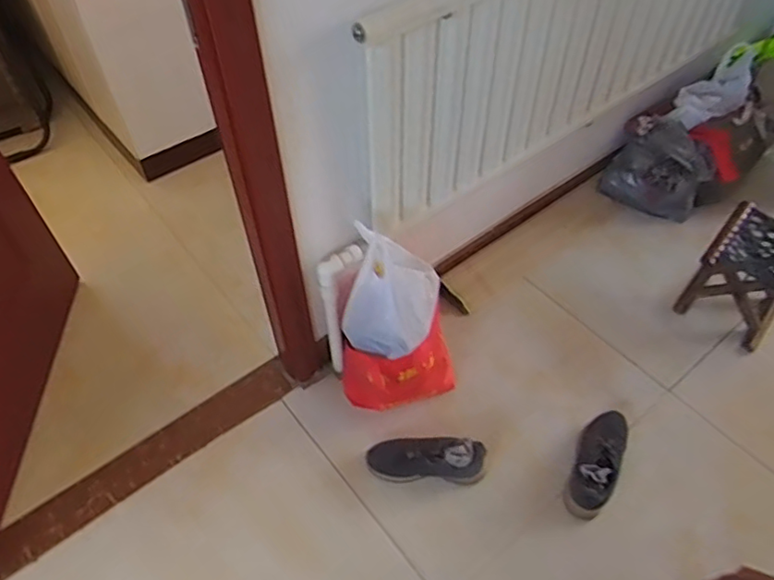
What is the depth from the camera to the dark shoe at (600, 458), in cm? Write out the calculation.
Opposite edges: (611, 410), (581, 519)
Actual size parallel to the image plane ~ 27.1 cm
Size in the image = sqrt((611 - 581)**2 + (519 - 410)**2) = 113 px
Focal length ~ 590 px
Depth = focal length * actual size / size in the image = 590 * 27.1 / 113 = 141.5 cm
